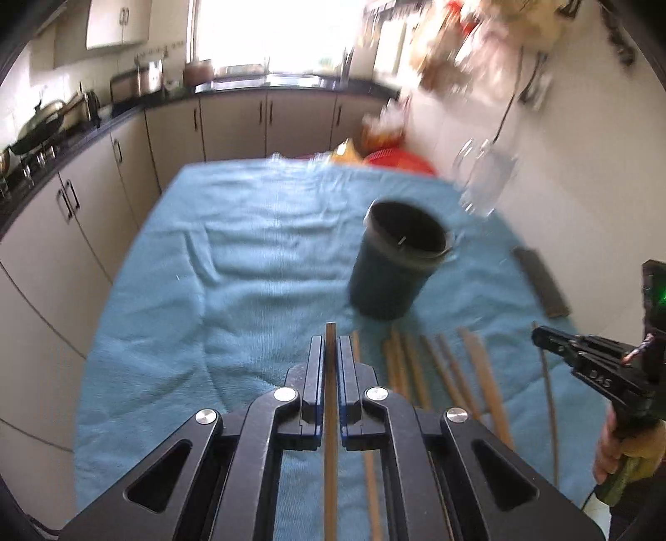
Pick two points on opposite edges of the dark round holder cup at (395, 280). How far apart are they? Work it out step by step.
True size: about 12.1 cm
Edges: (386, 320), (413, 206)
Apparent size = sqrt((413 - 386)^2 + (320 - 206)^2) = 117 px
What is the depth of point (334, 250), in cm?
33.0
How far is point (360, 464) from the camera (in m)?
0.168
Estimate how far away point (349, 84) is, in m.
1.278
